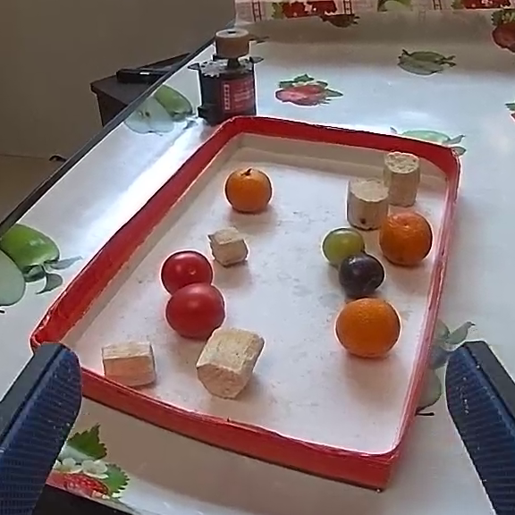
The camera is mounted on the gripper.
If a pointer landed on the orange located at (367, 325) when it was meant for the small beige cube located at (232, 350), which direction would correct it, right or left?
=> left
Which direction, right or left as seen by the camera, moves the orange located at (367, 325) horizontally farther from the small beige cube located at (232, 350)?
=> right
